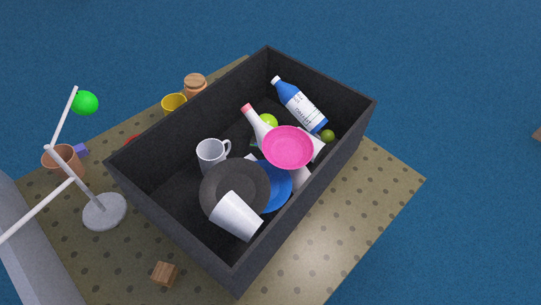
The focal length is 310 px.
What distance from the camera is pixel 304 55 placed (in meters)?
2.54

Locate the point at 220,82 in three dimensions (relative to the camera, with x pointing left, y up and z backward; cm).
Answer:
(14.4, 20.1, -88.6)

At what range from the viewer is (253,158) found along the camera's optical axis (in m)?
0.87

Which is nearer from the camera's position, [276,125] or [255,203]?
[255,203]

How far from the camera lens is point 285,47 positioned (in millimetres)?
2593

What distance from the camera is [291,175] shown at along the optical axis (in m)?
0.85

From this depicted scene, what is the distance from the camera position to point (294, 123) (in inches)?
42.76

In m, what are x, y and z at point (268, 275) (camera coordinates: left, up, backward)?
(0.006, -0.311, -0.779)

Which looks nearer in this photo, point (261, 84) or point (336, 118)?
point (336, 118)

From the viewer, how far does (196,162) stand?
38.33 inches

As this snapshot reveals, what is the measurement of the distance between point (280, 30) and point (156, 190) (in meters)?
2.23

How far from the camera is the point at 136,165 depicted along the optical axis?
0.79 m

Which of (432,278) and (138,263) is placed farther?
(432,278)

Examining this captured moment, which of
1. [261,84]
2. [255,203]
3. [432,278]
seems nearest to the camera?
[255,203]

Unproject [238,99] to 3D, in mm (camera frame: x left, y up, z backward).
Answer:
(104, 174, -1016)

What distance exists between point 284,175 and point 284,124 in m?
0.32

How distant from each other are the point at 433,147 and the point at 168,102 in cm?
172.2

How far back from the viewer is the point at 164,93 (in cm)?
221.9

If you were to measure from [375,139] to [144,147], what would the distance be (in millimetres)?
1606

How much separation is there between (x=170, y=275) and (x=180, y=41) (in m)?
2.29

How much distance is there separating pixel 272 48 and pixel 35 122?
1.85m

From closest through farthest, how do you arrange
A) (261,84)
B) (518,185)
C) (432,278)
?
(261,84) → (432,278) → (518,185)

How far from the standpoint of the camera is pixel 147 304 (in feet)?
2.40
